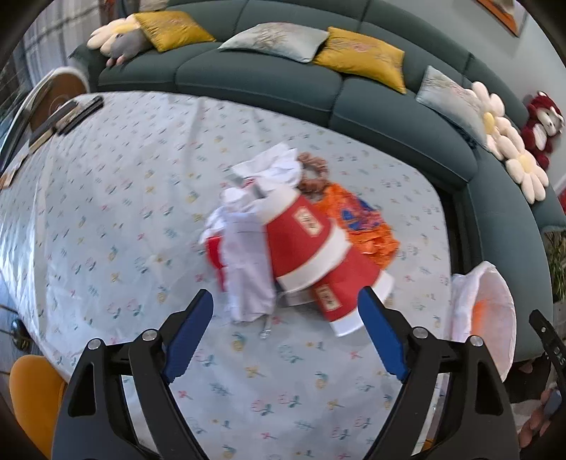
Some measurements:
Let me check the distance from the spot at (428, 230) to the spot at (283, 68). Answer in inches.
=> 30.5
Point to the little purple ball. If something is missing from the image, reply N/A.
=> N/A
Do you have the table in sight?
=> yes
